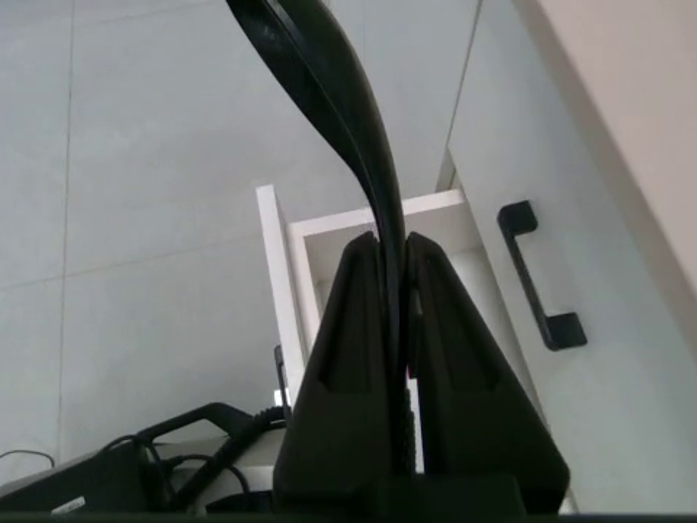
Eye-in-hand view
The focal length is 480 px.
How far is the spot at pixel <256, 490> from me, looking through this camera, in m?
0.646 m or so.

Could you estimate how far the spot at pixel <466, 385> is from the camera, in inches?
I'd say 3.2 in.

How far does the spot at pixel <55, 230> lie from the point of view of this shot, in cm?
It's 107.8 cm away.

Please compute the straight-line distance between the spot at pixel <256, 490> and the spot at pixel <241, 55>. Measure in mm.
Straight line: 1024 mm.

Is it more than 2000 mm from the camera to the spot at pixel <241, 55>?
no

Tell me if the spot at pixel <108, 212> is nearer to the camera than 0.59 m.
no

